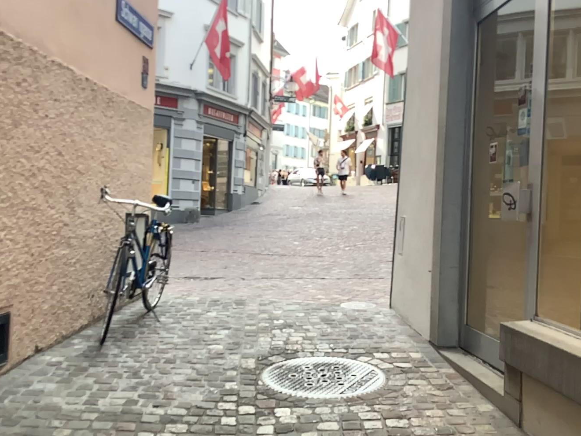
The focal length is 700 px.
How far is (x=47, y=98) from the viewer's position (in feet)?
14.1

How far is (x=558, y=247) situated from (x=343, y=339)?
5.25 feet

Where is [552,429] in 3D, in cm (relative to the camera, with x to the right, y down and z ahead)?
(106, 85, 285)

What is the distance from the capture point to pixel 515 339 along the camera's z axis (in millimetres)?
3107

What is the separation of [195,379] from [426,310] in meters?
1.66

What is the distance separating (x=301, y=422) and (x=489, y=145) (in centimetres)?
230

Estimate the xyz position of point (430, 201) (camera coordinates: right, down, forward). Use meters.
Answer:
(0.95, -0.11, 4.80)

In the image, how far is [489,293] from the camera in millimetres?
4588

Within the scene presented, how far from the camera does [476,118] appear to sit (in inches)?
179

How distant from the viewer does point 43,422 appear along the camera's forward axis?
329 cm

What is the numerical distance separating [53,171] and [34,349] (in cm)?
112

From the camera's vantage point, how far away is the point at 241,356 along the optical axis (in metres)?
4.56

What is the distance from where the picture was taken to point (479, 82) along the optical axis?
15.1ft

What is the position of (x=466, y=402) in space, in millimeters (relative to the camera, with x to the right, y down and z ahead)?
(905, 950, 3617)

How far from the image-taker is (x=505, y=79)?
4.67 meters

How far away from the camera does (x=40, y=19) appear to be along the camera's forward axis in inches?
163
